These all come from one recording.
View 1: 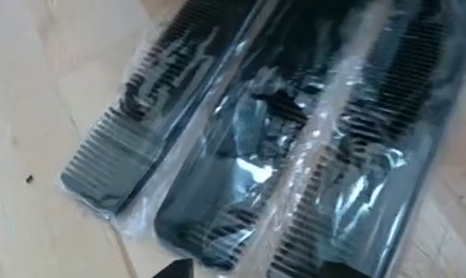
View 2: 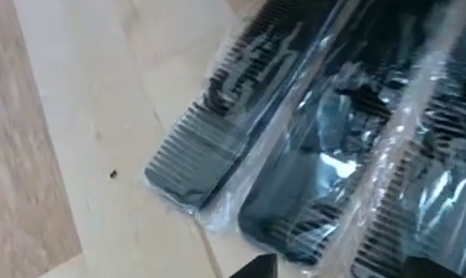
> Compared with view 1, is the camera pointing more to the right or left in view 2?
left
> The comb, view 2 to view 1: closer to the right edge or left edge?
left edge
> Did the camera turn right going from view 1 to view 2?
no
